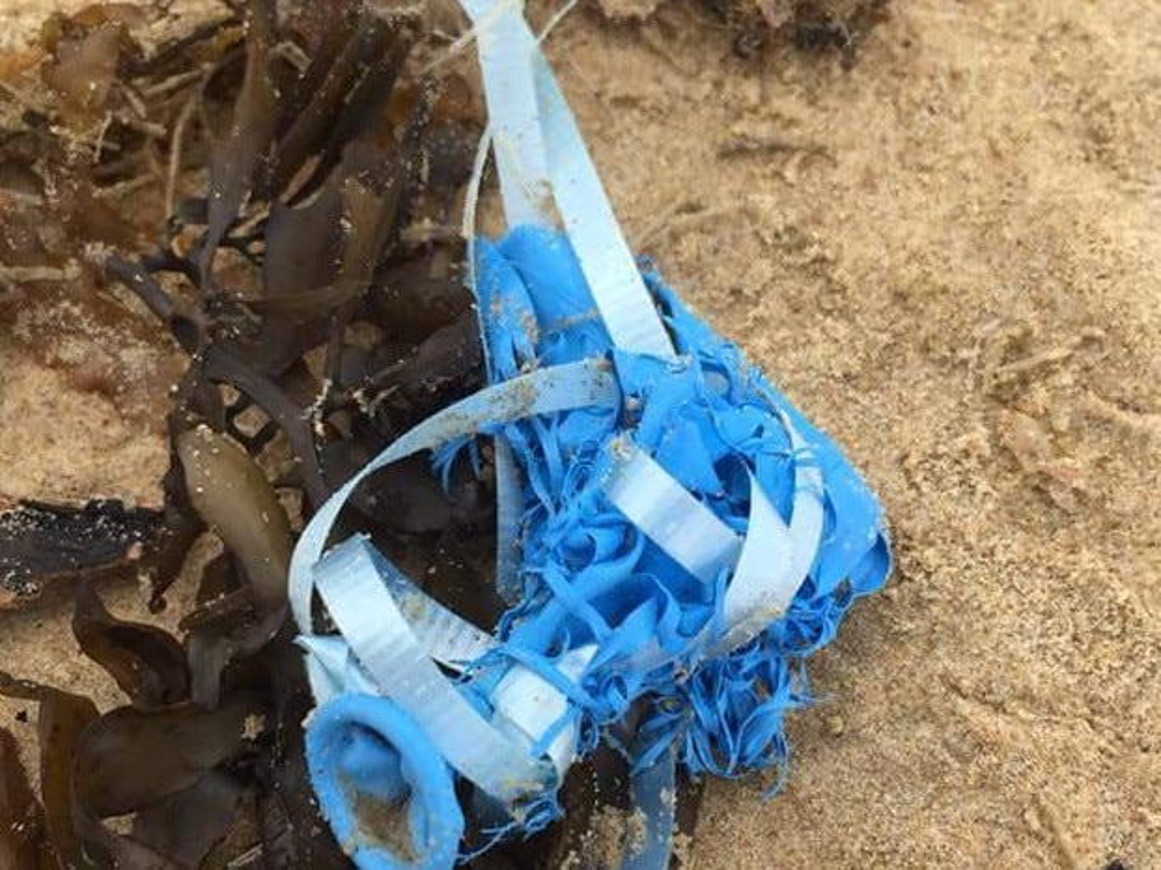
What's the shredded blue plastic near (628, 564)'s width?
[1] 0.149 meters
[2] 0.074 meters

2

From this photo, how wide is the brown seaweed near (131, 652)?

0.013 meters.

